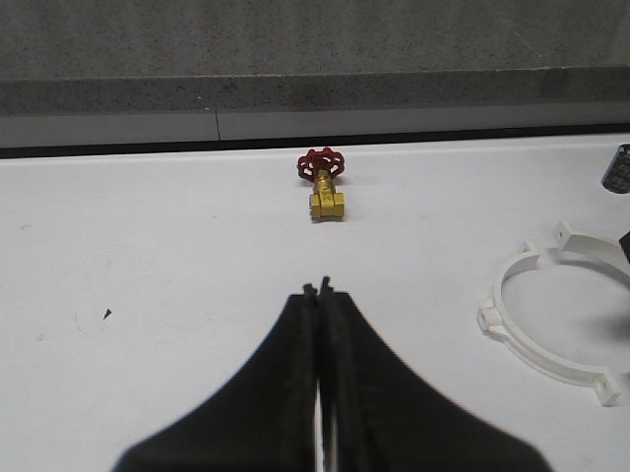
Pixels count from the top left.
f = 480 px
depth at the surface at column 587, row 436 ... 33 cm
lens-to-surface at column 347, row 194 distance ... 53 cm
d_depth(the surface at column 328, row 307, the surface at column 473, row 433) ... 5 cm
the surface at column 127, row 318 depth value ... 40 cm
the surface at column 297, row 154 observed depth ... 58 cm
the surface at column 399, row 86 z-depth ... 54 cm
